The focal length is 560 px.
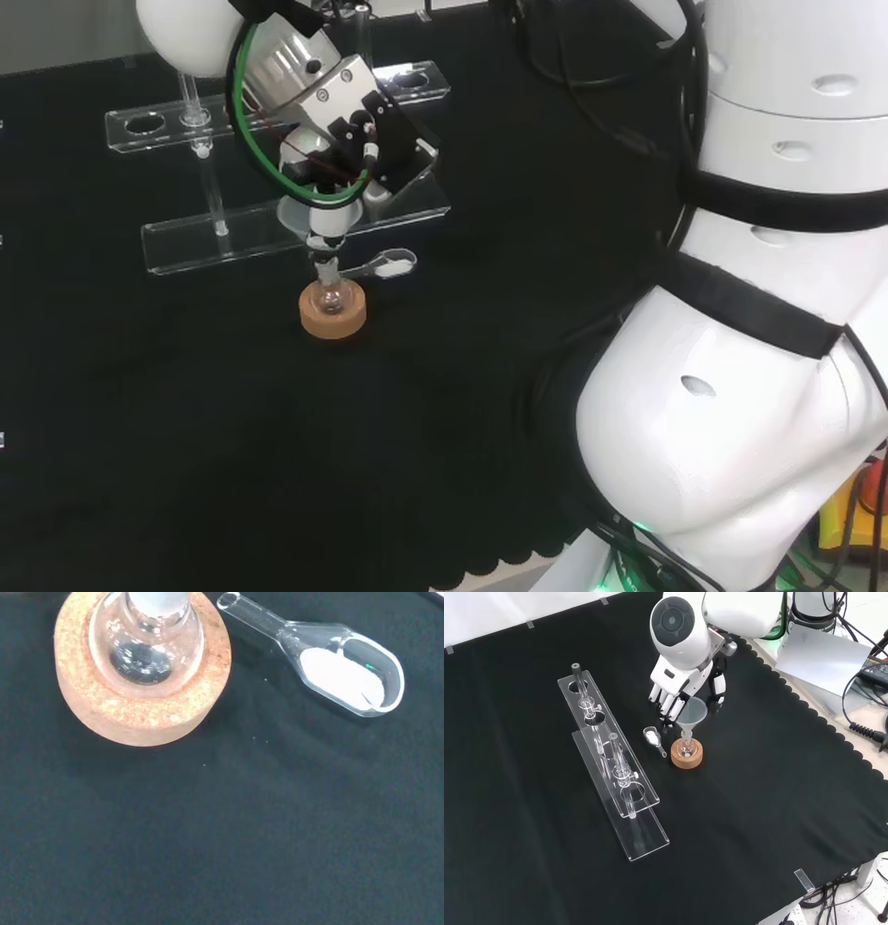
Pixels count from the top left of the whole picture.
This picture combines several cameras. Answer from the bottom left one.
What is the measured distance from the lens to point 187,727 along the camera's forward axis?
0.263 m

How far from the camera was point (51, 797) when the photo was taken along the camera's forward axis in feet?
0.822

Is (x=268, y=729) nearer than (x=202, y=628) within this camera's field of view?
No

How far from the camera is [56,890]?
0.789 ft

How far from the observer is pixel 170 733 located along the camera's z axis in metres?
0.256

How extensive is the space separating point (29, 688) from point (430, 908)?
0.225 meters

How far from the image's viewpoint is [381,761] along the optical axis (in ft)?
0.990

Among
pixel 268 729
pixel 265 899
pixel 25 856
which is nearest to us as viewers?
pixel 25 856

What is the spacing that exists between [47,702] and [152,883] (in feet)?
0.320

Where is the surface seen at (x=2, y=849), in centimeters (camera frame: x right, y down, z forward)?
(-9.4, 3.9, 23.9)

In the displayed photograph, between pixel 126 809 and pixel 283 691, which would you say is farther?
pixel 283 691

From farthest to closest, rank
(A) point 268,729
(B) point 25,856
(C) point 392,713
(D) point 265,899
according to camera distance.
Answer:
1. (C) point 392,713
2. (A) point 268,729
3. (D) point 265,899
4. (B) point 25,856

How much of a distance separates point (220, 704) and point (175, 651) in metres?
0.051

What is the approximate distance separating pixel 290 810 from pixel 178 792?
0.057 meters

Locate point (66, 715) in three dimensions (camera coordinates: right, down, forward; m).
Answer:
(-0.073, -0.020, 0.262)

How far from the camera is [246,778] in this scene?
10.96 inches

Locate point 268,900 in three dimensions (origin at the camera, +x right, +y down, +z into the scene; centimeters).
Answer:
(2.2, 6.8, 26.5)

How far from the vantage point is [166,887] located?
25.3cm

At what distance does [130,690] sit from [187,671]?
27 millimetres

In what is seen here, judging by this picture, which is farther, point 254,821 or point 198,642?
point 254,821

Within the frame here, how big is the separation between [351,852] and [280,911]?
49 mm

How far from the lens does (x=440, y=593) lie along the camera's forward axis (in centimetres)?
34.3

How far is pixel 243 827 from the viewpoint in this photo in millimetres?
271
